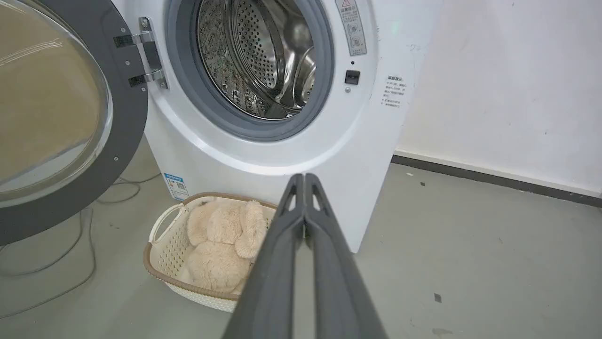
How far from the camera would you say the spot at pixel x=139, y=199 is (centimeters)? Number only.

79.5

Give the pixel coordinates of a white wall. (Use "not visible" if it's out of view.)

x=508, y=84

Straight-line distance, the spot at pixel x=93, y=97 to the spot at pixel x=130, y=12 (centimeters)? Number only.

17.9

